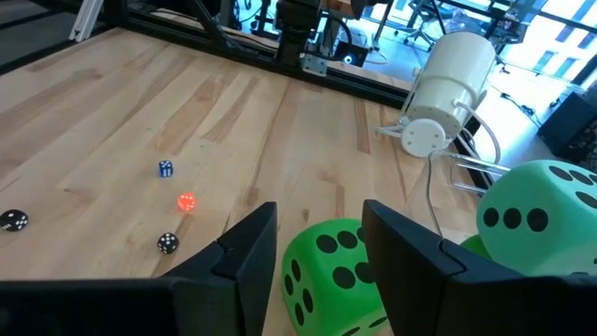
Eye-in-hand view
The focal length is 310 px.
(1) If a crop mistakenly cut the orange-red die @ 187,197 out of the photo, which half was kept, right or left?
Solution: right
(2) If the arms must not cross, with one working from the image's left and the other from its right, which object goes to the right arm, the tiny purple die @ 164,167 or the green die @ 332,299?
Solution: the green die
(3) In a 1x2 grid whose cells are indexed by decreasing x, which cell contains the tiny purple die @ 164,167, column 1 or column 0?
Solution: column 1
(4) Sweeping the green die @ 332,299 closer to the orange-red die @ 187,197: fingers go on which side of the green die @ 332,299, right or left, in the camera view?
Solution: right
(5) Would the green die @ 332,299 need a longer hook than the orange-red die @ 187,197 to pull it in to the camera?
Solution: no
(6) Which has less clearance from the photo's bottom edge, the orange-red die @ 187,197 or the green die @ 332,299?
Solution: the green die
